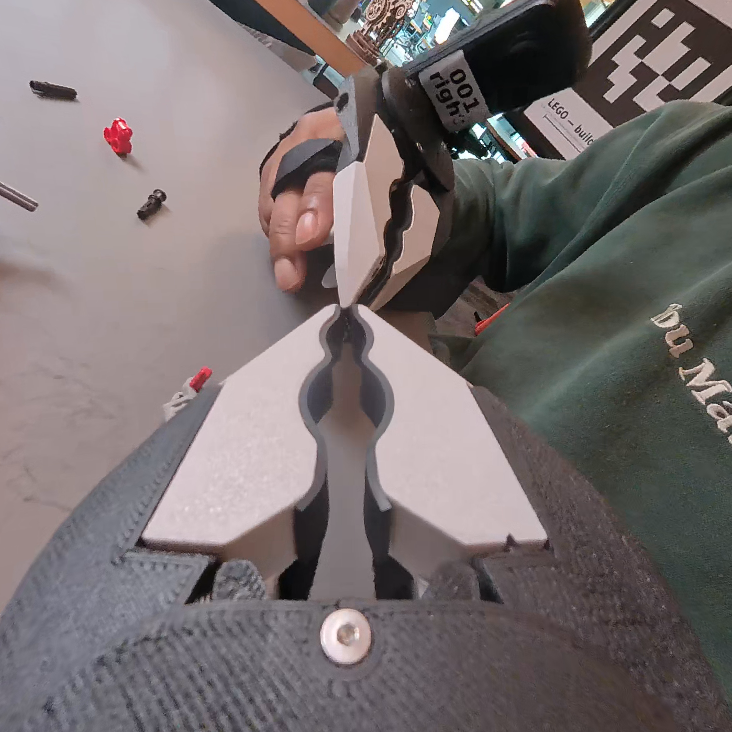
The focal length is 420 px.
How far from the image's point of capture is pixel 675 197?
0.302 meters

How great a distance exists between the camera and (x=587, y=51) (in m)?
0.195

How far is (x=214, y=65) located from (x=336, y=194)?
0.326m

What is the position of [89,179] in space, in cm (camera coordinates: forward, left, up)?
(20.6, 14.2, 9.6)

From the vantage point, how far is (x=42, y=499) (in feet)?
0.411

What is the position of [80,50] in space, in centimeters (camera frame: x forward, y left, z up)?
(25.9, 18.8, 20.8)

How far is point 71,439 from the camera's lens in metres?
0.139

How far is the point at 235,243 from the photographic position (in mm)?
258

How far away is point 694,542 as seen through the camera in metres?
0.207

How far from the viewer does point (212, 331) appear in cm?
20.7

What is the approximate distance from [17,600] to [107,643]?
0.016 m

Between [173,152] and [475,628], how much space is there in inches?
12.07

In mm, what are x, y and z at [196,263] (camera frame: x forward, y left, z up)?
(225, 94, 57)

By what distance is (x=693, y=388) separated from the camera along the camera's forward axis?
0.761 feet

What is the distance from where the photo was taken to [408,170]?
224 mm

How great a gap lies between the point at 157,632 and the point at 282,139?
25.7cm

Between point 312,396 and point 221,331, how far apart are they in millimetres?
130
